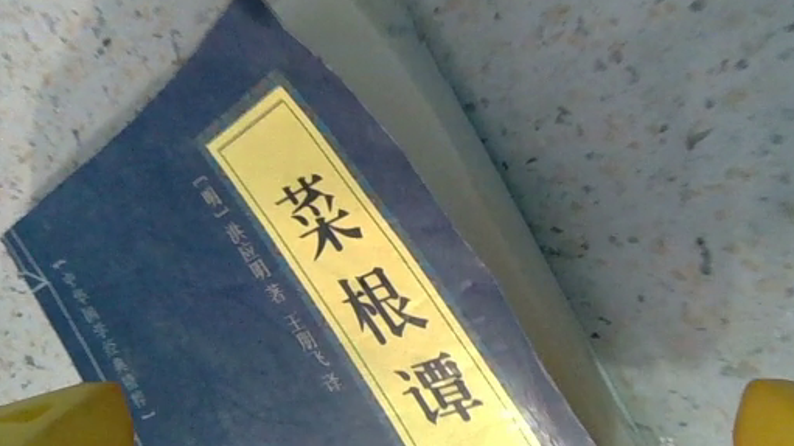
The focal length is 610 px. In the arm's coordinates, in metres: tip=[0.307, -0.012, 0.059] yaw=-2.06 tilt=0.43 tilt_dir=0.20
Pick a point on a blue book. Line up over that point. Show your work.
Blue book: pixel (342, 392)
Spot straight below the gripper: (466, 350)
Offset right in the image ~ -0.030 m
Offset up in the image ~ -0.016 m
Image right, in the arm's axes = (cos(yaw), sin(yaw)) = (cos(-2.06), sin(-2.06)) = (-0.470, -0.883)
Image up, in the arm's axes = (-sin(yaw), cos(yaw)) = (0.883, -0.470)
Move = offset right * image right + offset up * image up = -0.030 * (-0.470, -0.883) + (-0.016) * (0.883, -0.470) = (0.000, 0.034) m
New position = tip + move = (0.307, -0.012) + (0.000, 0.034) = (0.307, 0.022) m
Distance to move = sqrt(0.000**2 + 0.034**2) = 0.034 m
Already lined up (within 0.02 m)? 0.034 >= 0.02, so no
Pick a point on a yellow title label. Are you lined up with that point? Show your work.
Yellow title label: pixel (456, 418)
Spot straight below the gripper: (466, 350)
Offset right in the image ~ -0.004 m
Offset up in the image ~ -0.018 m
Image right, in the arm's axes = (cos(yaw), sin(yaw)) = (cos(-2.06), sin(-2.06)) = (-0.470, -0.883)
Image up, in the arm's axes = (-sin(yaw), cos(yaw)) = (0.883, -0.470)
Move = offset right * image right + offset up * image up = -0.004 * (-0.470, -0.883) + (-0.018) * (0.883, -0.470) = (-0.014, 0.012) m
New position = tip + move = (0.307, -0.012) + (-0.014, 0.012) = (0.293, 0.000) m
Distance to move = sqrt((-0.014)**2 + 0.012**2) = 0.018 m
Lined up (within 0.02 m)? 0.018 < 0.02, so yes
